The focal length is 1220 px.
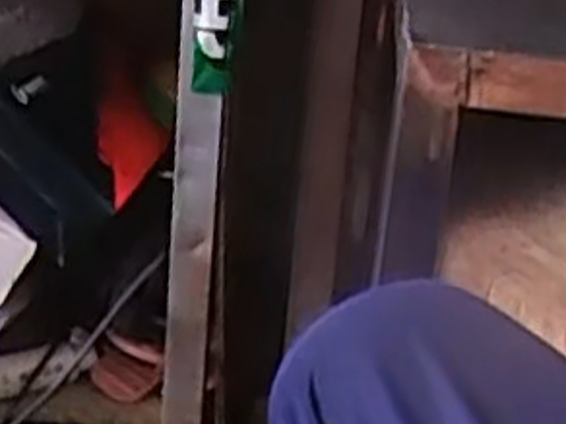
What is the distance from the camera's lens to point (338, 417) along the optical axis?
0.43 meters

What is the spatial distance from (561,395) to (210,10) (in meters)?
0.32

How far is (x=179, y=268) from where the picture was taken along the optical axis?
0.75 metres

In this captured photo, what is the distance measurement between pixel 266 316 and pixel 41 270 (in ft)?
1.57

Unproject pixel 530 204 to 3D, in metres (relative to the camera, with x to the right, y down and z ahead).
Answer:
(0.168, -0.005, 0.834)

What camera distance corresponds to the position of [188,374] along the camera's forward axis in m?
0.80

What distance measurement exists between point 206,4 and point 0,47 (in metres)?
0.19

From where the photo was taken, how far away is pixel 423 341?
444 mm

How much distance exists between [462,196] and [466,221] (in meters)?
0.03

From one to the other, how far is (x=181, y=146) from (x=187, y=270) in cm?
8.0

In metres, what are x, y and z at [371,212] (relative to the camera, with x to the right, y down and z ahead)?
(0.098, 0.000, 1.361)

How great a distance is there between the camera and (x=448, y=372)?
0.44 m

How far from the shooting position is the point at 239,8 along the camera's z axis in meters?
0.69

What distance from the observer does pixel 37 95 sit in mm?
784

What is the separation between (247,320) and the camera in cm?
122.3

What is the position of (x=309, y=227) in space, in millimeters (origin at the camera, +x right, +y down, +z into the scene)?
(16, 9, 751)

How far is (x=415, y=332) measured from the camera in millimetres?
446

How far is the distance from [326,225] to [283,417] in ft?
0.95
